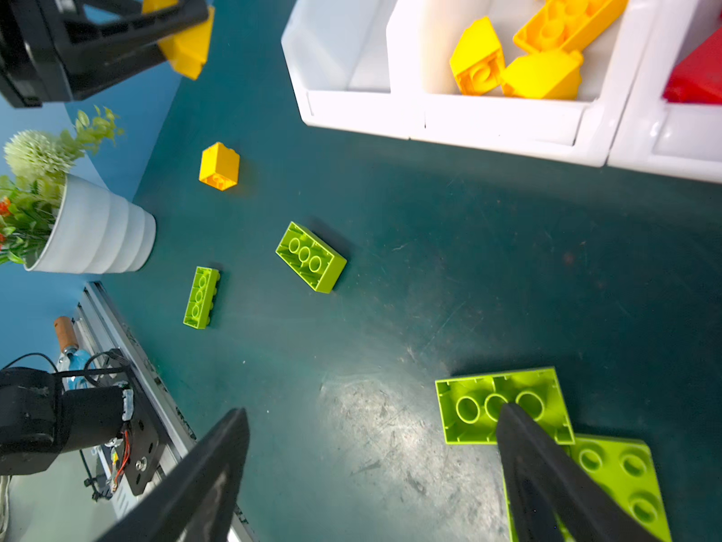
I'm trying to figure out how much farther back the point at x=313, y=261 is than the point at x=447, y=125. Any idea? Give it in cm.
The depth of the point at x=313, y=261 minus the depth of the point at x=447, y=125 comes out to 6.6 centimetres.
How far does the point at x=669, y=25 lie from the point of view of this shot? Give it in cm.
From the viewpoint of this photo, the point at x=669, y=25 is 11.2 centimetres away.
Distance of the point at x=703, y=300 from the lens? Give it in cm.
The scene depth at the point at x=703, y=300 is 14.8 centimetres.
